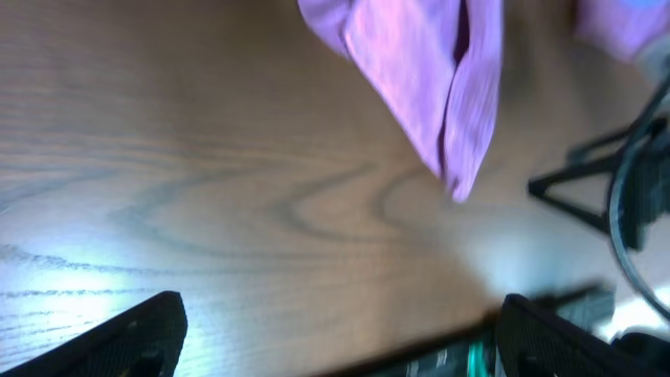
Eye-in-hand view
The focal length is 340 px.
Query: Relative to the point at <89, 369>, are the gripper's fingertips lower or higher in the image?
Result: higher
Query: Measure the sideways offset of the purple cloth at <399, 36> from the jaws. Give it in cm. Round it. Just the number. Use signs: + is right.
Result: 6
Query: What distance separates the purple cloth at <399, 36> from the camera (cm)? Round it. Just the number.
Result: 30
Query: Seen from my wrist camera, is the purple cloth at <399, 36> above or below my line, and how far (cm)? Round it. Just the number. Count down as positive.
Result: -6
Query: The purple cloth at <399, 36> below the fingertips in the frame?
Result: no
